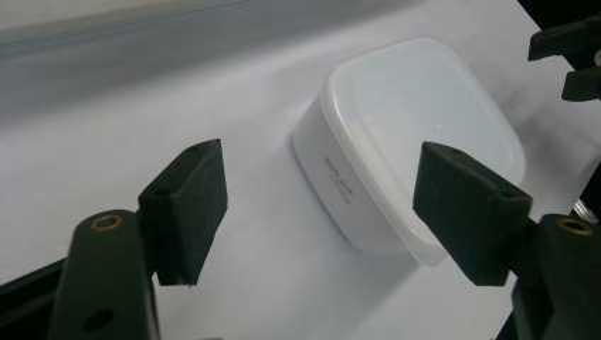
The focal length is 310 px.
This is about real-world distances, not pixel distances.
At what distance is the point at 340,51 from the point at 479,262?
0.219 metres

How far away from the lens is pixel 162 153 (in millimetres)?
172

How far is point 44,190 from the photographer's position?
0.475 feet

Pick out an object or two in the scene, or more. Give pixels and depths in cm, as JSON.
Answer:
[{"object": "container", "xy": [411, 142], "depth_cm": 16.3}]

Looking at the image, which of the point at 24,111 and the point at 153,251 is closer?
the point at 153,251

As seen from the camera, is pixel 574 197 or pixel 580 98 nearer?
pixel 580 98

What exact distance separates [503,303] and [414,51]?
0.198 m

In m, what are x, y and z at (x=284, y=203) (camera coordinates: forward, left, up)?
(0.191, 0.010, -0.020)

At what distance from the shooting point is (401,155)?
0.516 ft

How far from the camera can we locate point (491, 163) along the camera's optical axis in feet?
0.603

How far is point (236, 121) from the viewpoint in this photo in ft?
0.650

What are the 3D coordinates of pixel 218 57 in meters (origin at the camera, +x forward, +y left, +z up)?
(0.210, 0.056, 0.077)

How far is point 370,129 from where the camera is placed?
15.4cm

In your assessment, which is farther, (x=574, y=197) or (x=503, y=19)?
(x=503, y=19)

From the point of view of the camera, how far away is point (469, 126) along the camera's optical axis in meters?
0.188

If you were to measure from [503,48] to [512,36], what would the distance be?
42 mm

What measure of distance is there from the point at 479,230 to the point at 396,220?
6.8 cm

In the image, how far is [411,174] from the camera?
15.6cm
